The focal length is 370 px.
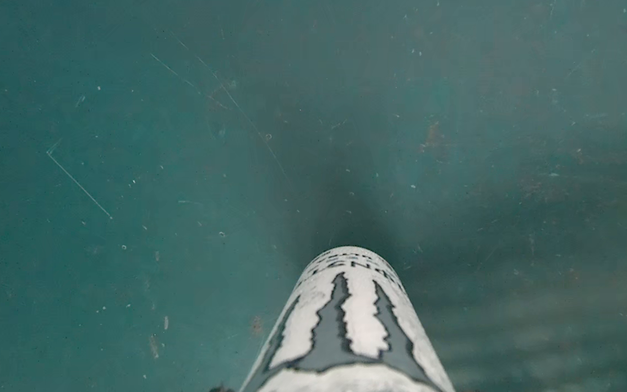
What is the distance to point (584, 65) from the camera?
194mm

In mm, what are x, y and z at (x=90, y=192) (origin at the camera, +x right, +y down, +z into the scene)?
(-130, -1, 232)

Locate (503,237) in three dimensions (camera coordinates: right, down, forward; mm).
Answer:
(110, 22, 203)

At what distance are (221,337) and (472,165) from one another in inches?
6.86

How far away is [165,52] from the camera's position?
0.224 m

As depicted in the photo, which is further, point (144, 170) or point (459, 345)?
point (144, 170)

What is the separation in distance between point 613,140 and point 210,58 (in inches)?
9.21

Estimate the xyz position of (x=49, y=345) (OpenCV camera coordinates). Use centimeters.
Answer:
(-15.8, 8.5, 23.8)

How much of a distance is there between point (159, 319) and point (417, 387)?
20.1 centimetres

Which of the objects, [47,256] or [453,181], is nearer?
[453,181]

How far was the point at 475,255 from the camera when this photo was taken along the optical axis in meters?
0.205

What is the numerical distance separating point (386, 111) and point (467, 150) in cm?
5.0

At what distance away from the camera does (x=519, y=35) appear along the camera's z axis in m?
0.199

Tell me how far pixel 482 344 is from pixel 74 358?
0.801ft

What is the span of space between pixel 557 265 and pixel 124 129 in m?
0.262

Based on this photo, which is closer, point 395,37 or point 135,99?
point 395,37

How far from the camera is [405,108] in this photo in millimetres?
208

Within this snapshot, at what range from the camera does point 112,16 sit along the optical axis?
228mm

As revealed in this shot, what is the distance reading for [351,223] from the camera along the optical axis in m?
0.213

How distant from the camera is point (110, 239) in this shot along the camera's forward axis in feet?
0.760

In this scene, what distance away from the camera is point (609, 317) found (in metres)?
0.196
